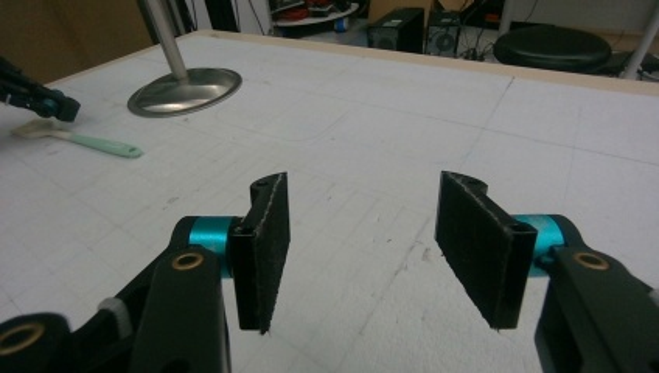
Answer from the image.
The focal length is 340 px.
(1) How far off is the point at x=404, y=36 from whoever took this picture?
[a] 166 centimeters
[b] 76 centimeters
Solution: [a] 166 centimeters
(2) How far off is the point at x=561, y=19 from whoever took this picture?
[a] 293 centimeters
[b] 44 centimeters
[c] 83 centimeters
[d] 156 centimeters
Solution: [d] 156 centimeters
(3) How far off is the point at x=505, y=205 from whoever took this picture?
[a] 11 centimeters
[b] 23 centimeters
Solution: [b] 23 centimeters
